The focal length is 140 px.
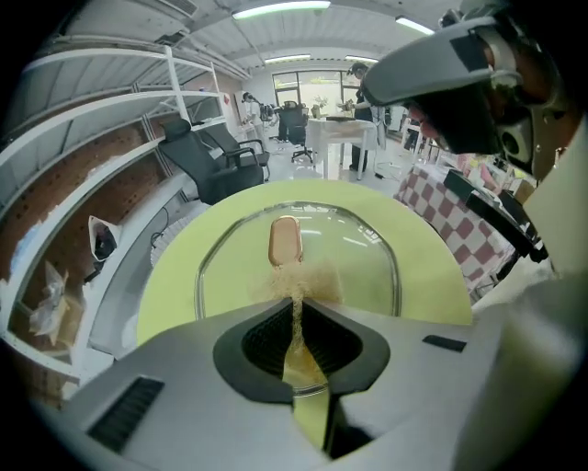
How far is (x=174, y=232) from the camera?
0.910 m

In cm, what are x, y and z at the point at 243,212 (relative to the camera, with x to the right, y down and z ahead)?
(-12.3, -4.4, 31.6)

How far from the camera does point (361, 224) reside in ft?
0.789

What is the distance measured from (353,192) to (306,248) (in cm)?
20.4

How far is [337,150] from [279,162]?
1316mm

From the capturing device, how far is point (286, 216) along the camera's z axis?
0.174 meters

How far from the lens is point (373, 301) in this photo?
6.21 inches

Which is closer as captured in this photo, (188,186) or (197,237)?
(197,237)

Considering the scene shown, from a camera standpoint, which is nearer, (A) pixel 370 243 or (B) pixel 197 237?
(A) pixel 370 243

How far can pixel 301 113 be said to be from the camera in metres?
2.197

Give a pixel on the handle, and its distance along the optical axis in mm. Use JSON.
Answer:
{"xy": [285, 242], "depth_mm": 146}

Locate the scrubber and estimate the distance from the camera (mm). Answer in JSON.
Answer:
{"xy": [299, 281], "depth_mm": 108}

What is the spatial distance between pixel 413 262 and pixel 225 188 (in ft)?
3.603

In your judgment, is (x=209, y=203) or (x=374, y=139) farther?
(x=374, y=139)

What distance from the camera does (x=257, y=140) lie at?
167.7 centimetres

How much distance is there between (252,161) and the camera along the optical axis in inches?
58.31

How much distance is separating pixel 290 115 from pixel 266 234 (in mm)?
2916

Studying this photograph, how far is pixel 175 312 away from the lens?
16.1cm

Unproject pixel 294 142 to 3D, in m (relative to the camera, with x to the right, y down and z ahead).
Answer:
(-0.011, -1.740, 2.425)
